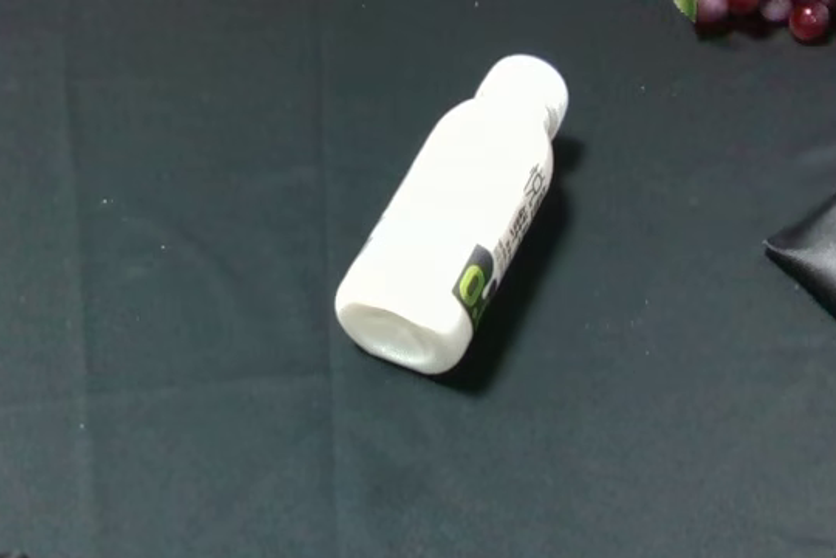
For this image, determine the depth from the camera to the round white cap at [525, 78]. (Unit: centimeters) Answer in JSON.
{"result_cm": 42.0}
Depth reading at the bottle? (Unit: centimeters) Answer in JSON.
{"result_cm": 36.5}
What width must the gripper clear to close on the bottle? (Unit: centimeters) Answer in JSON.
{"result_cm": 5.6}
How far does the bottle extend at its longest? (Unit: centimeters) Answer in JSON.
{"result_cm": 15.5}
